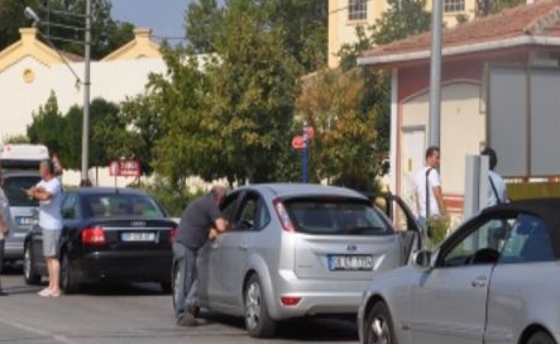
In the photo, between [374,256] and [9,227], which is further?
[9,227]

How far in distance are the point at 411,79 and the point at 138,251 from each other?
10.3m

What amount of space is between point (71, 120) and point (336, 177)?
2266 centimetres

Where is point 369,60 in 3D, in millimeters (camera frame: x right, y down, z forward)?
(1808, -2254, 28617)

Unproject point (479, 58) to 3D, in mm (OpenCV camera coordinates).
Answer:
(3668, -2078, 26039)

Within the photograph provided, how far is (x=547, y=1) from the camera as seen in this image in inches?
1053

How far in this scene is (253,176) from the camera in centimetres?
4510

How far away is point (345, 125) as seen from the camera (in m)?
44.0

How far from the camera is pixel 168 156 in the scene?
4529 cm

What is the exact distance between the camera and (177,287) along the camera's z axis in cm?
1642

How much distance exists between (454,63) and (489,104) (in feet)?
35.0

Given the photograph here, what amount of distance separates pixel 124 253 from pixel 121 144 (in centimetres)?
3376

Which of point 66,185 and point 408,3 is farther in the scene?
point 66,185

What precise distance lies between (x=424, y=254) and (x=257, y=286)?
410cm

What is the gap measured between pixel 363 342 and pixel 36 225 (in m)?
10.5

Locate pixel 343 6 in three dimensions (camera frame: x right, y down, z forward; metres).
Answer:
(2.89, -7.54, 64.95)

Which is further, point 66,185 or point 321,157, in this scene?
point 66,185

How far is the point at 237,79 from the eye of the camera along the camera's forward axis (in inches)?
1742

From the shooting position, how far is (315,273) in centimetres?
1475

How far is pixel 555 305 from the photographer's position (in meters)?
9.36

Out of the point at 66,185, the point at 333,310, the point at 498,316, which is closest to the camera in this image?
the point at 498,316

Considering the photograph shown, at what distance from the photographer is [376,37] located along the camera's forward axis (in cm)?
5039

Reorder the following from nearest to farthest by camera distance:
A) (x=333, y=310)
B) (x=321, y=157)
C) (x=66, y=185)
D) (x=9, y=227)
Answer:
1. (x=333, y=310)
2. (x=9, y=227)
3. (x=321, y=157)
4. (x=66, y=185)
